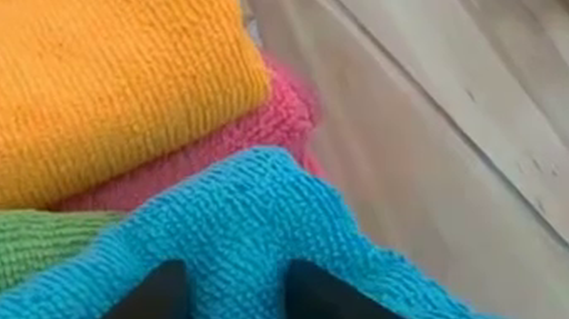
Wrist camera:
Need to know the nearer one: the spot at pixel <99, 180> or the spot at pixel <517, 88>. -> spot at pixel <99, 180>
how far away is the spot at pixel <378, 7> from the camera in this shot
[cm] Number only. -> 30.2
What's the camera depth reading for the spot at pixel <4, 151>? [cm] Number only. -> 11.3
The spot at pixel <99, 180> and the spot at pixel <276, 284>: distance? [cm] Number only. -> 5.4
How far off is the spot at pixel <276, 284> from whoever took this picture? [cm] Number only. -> 10.4
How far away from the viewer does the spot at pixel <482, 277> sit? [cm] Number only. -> 21.4
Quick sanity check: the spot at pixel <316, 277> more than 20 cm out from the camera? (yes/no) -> no
